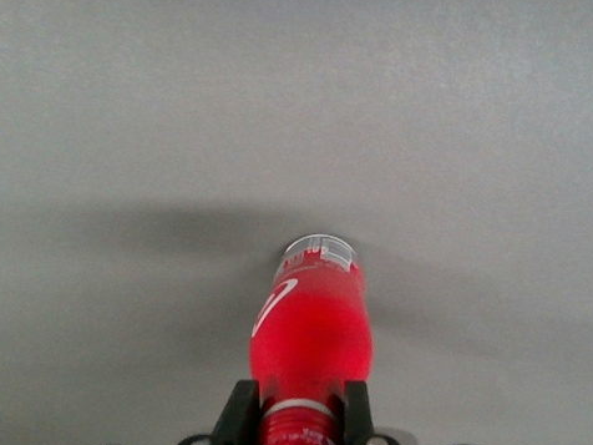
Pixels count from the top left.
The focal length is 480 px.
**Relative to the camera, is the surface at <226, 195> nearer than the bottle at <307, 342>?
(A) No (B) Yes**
A

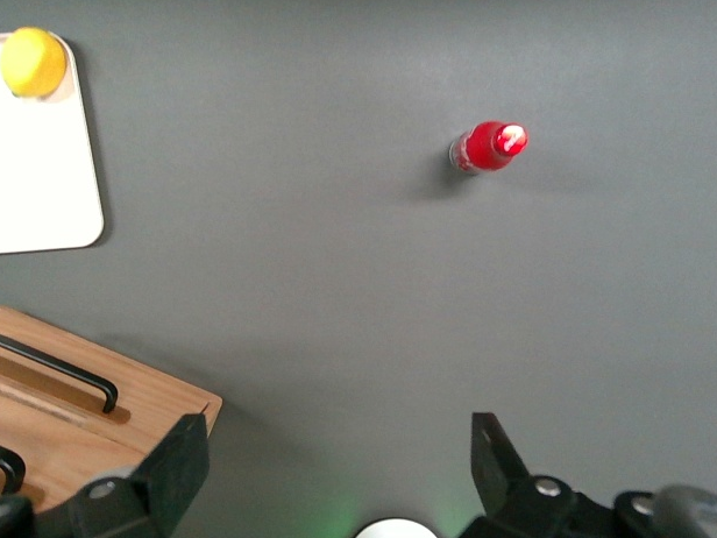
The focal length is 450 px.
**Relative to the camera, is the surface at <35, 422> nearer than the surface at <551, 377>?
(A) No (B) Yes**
B

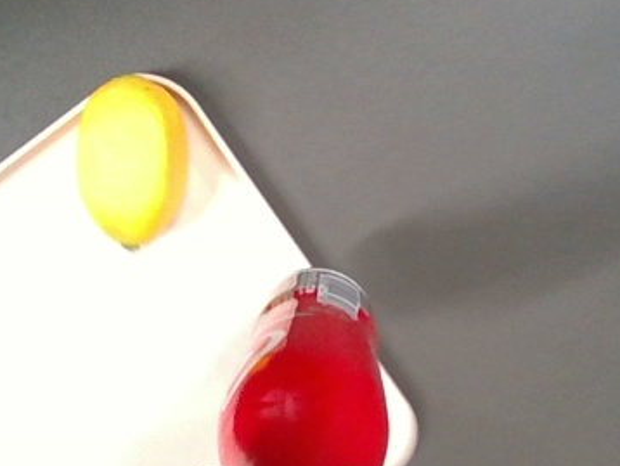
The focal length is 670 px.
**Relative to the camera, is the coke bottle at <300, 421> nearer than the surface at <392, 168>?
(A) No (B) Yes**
B

